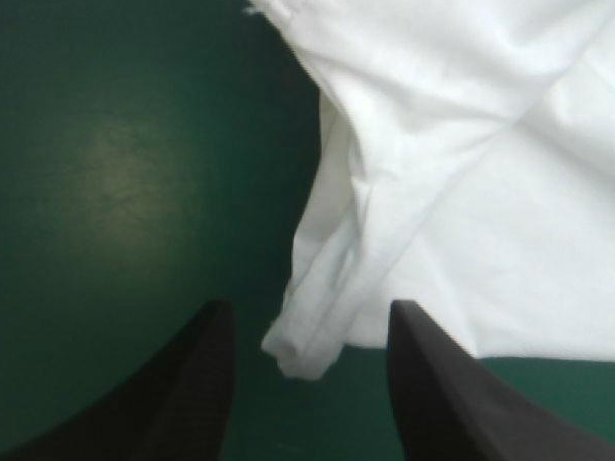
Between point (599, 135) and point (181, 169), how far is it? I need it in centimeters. 12.6
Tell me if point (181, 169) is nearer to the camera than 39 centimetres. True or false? True.
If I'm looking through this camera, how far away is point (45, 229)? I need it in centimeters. 17.3
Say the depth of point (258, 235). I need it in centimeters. 16.9
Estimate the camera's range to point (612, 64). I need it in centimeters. 14.3
